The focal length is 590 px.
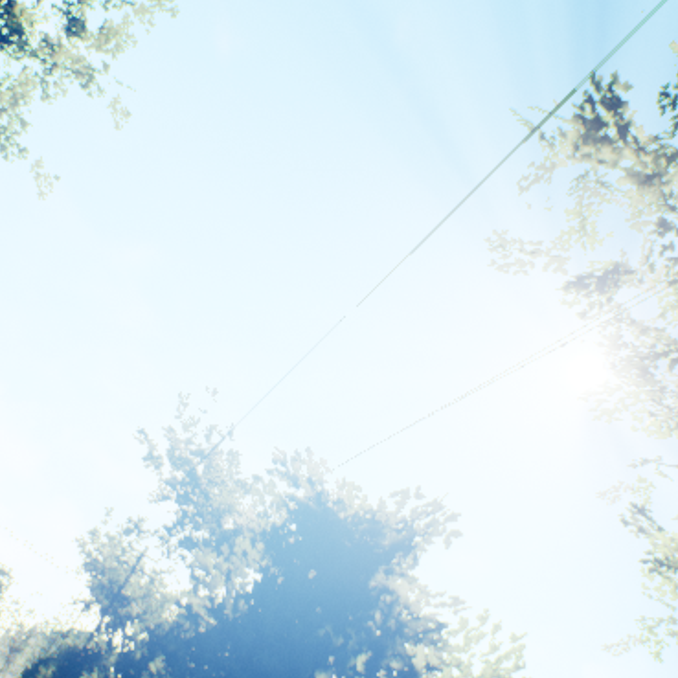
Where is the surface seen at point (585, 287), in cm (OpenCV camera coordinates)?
(362, -70, 937)

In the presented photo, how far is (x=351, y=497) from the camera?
25.9 ft

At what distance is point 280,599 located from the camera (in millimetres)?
6200

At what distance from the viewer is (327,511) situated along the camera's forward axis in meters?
7.05

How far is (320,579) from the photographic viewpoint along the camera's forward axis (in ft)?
22.4

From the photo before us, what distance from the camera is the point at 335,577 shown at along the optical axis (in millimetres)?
6185

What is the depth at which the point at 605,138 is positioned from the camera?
318 inches

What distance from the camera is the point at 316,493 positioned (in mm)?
6983

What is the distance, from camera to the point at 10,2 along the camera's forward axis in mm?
14128

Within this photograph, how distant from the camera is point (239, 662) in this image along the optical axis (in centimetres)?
603
